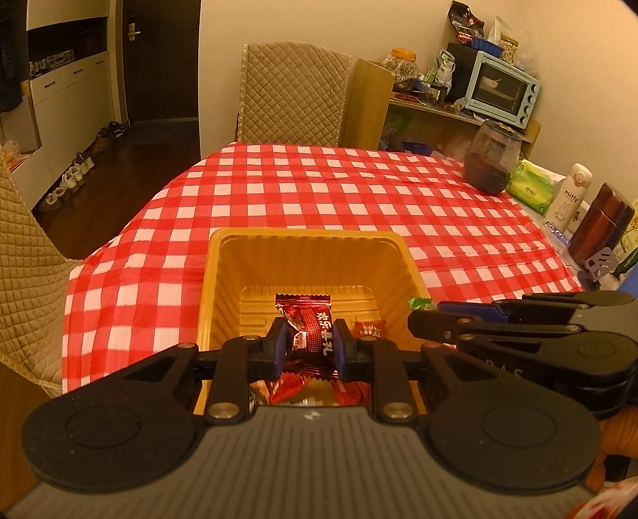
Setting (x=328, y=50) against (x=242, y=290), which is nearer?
(x=242, y=290)

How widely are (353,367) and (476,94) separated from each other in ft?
4.669

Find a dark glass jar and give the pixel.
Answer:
(493, 160)

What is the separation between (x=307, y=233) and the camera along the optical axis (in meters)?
0.319

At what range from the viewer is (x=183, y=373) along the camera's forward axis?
76mm

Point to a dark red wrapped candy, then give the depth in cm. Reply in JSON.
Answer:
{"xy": [313, 335], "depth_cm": 14.6}

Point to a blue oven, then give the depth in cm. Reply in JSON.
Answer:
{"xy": [503, 88], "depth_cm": 104.9}

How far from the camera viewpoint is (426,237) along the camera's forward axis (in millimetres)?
452

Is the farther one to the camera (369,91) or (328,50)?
(369,91)

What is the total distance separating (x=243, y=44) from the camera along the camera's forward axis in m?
1.060

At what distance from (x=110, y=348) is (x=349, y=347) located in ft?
0.901

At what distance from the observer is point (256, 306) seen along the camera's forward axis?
320 mm

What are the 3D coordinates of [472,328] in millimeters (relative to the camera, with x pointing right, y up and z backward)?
(86, -41, -137)

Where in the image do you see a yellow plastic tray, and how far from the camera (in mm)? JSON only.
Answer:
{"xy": [307, 244], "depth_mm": 321}

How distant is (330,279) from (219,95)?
4.043 ft

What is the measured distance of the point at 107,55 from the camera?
1.827 meters

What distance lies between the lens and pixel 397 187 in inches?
21.60

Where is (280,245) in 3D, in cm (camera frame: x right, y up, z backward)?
(-3.2, 0.7, -31.7)

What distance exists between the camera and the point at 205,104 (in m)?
1.228

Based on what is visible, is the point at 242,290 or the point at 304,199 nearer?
the point at 242,290

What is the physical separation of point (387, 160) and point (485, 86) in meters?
0.918
